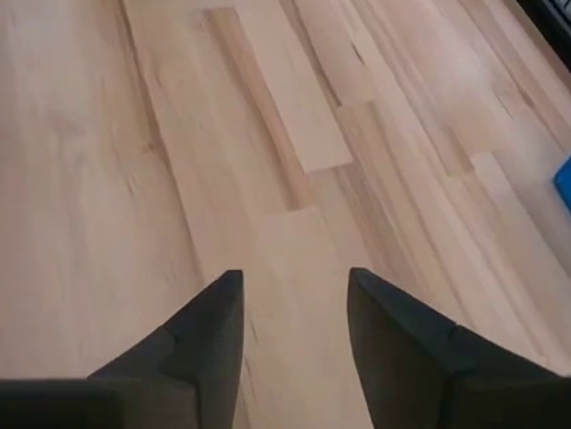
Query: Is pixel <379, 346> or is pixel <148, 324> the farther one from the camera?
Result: pixel <148, 324>
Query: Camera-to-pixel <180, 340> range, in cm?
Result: 6.6 cm
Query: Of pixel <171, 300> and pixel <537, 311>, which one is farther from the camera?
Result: pixel <537, 311>
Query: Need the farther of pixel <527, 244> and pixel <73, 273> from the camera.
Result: pixel <527, 244>
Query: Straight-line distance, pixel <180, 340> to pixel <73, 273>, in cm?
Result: 23.1 cm
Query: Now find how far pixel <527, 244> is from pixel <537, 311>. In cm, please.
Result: 5.1 cm
